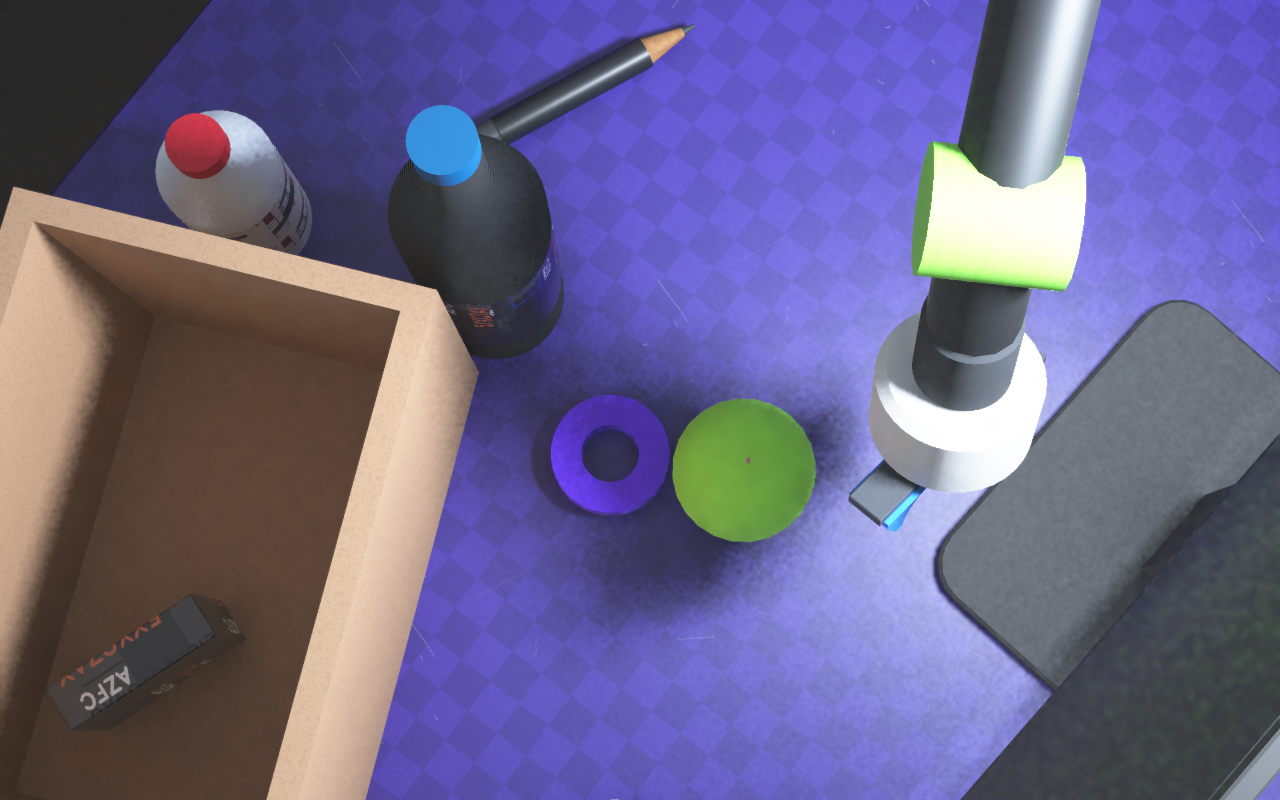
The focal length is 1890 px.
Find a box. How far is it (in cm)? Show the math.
Pixel: (145, 664)
Edges: (63, 718), (227, 611)
Size in pixels = sqrt((227 - 63)**2 + (718 - 611)**2) = 196 px
Physical size ~ 10.2 cm
Depth = focal length * physical size / size in pixels = 1890 * 10.2 / 196 = 98.4 cm
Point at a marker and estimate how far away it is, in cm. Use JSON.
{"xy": [580, 86], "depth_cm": 107.8}
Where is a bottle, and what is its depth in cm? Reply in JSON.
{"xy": [232, 182], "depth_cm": 95.8}
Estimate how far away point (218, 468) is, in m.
1.060
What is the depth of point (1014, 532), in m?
1.047
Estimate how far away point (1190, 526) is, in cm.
101.1
